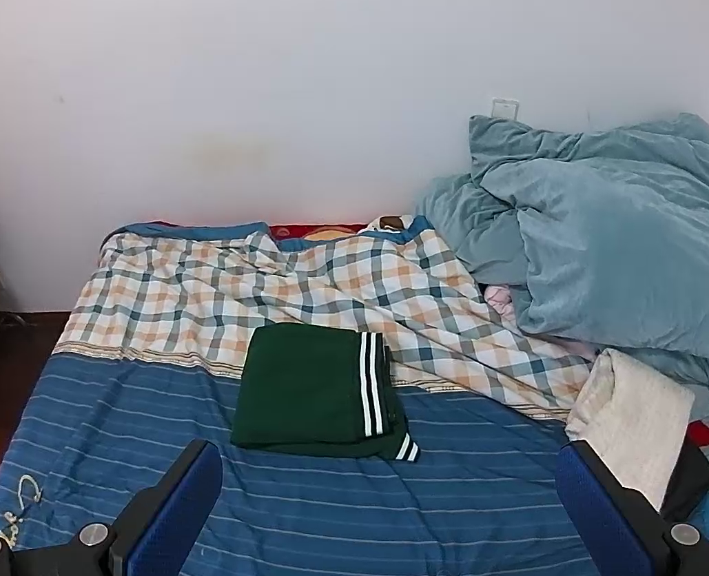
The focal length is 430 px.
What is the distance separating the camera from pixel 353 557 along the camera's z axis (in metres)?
0.739

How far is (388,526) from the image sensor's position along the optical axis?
2.602 ft

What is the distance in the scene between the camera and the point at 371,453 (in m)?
0.935

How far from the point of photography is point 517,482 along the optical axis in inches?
33.77

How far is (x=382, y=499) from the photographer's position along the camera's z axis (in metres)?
0.845

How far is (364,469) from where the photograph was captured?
906 millimetres

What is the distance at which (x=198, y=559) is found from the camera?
721 mm

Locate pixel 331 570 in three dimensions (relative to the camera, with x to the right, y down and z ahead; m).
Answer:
(-0.059, 0.565, 0.715)

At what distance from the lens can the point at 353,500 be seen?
846 millimetres

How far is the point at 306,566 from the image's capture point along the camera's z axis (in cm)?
72.4
